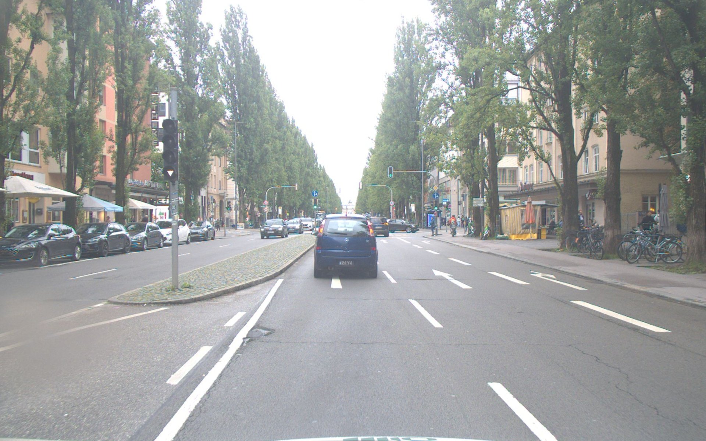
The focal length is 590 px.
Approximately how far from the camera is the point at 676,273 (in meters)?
16.0

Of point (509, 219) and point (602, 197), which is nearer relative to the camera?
point (602, 197)

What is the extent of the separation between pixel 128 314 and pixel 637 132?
52.6 feet

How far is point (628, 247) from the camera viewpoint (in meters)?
21.2

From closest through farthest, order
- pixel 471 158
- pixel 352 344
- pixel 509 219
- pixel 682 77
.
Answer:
pixel 352 344
pixel 682 77
pixel 509 219
pixel 471 158

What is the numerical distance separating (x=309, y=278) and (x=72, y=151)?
82.1 ft

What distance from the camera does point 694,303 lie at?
1149 centimetres

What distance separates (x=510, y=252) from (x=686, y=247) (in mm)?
9519

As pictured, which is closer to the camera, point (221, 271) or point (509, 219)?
point (221, 271)

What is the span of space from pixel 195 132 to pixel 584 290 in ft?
165

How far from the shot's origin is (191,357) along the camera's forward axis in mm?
6470

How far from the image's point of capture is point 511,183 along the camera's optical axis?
3146 inches

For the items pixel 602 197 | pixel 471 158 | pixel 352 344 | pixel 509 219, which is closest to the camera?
pixel 352 344

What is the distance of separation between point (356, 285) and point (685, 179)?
11030mm

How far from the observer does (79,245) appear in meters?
23.3

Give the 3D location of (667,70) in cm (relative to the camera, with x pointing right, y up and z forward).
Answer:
(926, 419, 1782)

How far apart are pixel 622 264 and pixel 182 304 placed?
14.8 metres

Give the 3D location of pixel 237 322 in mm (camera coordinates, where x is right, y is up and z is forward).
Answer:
(-1773, -1481, 8705)

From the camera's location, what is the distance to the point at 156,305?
10.1 meters

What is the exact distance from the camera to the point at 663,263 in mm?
19312

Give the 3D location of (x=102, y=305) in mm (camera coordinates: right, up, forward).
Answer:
(-4360, -1445, 10117)

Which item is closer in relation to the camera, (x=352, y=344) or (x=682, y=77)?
(x=352, y=344)

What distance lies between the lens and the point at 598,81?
2077 cm
